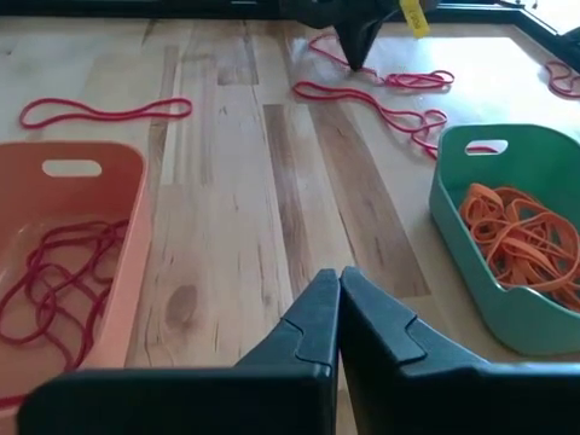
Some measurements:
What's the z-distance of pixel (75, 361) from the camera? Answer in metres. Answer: 0.202 m
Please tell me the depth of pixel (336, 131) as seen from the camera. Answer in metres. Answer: 0.364 m
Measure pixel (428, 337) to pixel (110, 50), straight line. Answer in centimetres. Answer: 49.3 cm
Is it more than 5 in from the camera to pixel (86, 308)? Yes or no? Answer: yes
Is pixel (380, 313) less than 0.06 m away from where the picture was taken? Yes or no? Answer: no
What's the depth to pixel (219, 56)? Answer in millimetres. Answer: 457 mm
